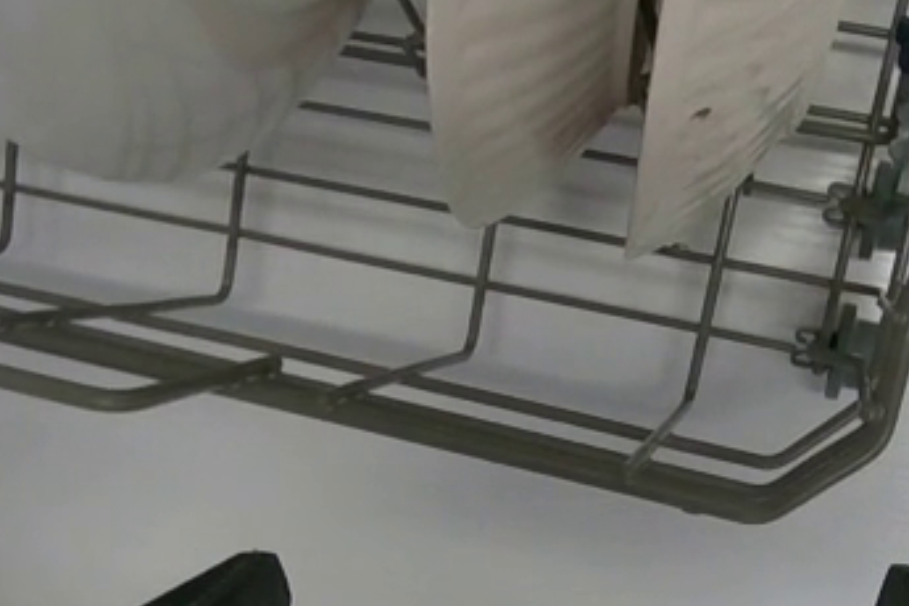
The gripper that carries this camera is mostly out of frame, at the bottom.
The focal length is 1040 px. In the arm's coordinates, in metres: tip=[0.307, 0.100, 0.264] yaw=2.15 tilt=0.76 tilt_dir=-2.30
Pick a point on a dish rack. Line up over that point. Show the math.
Dish rack: pixel (723, 375)
Where the gripper would land: (747, 404)
Gap right in the picture: about -0.010 m
Gap up in the picture: about 0.012 m
Picture right, in the arm's axes = (cos(yaw), sin(yaw)) = (cos(2.15), sin(2.15)) = (-0.547, 0.837)
Picture up, in the arm's axes = (-sin(yaw), cos(yaw)) = (-0.837, -0.547)
Move = gap right * picture right + gap up * picture up = -0.010 * (-0.547, 0.837) + 0.012 * (-0.837, -0.547) = (-0.005, -0.015) m
New position = tip + move = (0.307, 0.100) + (-0.005, -0.015) = (0.302, 0.085) m
Length of the move = sqrt((-0.005)^2 + (-0.015)^2) = 0.016 m
Lined up before moving (within 0.02 m)? 0.016 < 0.02, so yes
